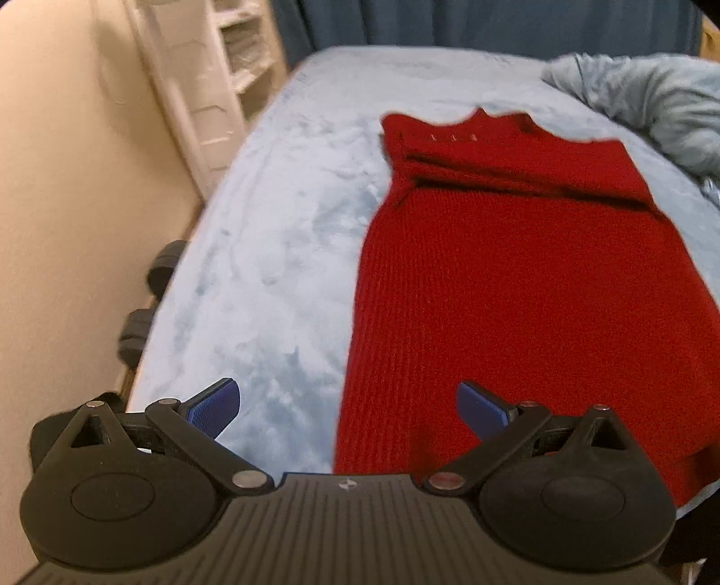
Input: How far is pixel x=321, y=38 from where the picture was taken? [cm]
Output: ~102.3 cm.
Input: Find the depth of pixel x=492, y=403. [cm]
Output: ~10.6 cm.
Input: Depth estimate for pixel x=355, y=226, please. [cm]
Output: ~37.2 cm.
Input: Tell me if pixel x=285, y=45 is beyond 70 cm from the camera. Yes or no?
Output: Yes.
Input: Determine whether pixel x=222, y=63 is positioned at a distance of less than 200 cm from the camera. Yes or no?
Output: Yes.
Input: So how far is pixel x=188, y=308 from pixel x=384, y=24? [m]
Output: ~1.288 m.
